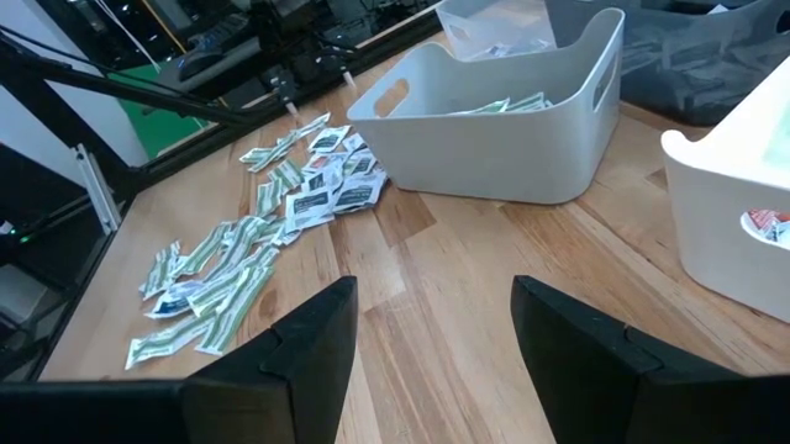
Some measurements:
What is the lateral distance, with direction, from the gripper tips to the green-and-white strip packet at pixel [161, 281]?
26.7cm left
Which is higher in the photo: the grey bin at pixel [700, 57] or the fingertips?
the grey bin at pixel [700, 57]
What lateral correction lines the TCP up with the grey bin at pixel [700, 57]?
19.3cm right
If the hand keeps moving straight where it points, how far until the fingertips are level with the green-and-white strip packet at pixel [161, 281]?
27.4cm
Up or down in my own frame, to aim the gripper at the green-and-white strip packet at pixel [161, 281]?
down
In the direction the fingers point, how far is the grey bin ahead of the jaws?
19.6cm
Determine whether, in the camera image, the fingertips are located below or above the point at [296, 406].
above
